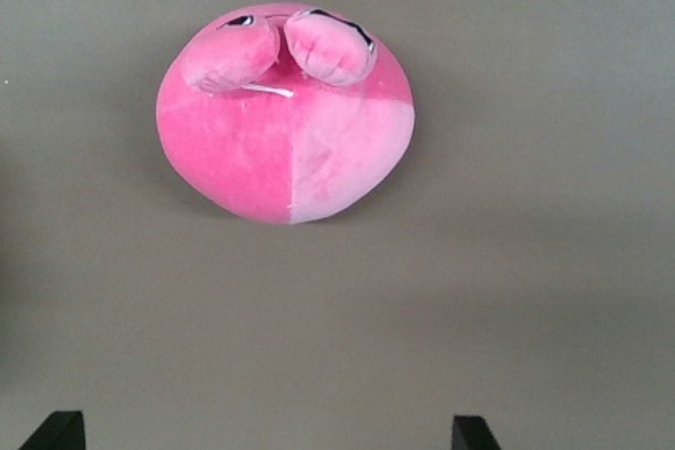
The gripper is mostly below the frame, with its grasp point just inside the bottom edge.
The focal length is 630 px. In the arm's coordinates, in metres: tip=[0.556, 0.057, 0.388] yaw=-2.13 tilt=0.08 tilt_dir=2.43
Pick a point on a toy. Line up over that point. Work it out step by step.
Toy: at (285, 105)
Going straight down, the gripper lands at: (301, 215)
Error right in the picture ≈ -0.009 m
Error up in the picture ≈ 0.076 m
Picture right, in the arm's axes = (cos(yaw), sin(yaw)) = (cos(-2.13), sin(-2.13)) = (-0.531, -0.848)
Picture up, in the arm's axes = (-sin(yaw), cos(yaw)) = (0.848, -0.531)
Move = error right × picture right + error up × picture up = -0.009 × (-0.531, -0.848) + 0.076 × (0.848, -0.531) = (0.069, -0.033) m
Goal = tip + move = (0.556, 0.057) + (0.069, -0.033) = (0.625, 0.024) m
Distance to move = √(0.069² + (-0.033)²) = 0.076 m
Lined up to begin with (within 0.02 m)? 0.076 ≥ 0.02, so no
